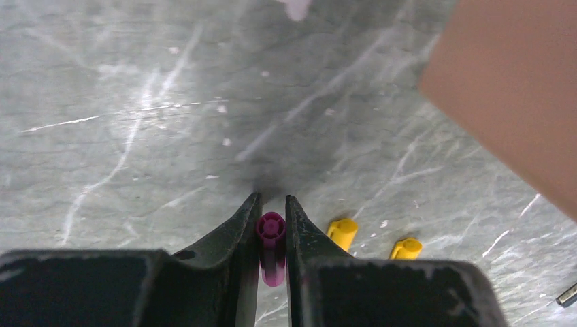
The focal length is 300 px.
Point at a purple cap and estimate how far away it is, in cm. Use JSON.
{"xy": [271, 226], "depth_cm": 11.9}
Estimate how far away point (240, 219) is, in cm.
10.5
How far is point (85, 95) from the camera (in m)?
0.108
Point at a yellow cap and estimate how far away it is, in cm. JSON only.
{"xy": [343, 228], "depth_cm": 16.6}
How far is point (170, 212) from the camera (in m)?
0.148
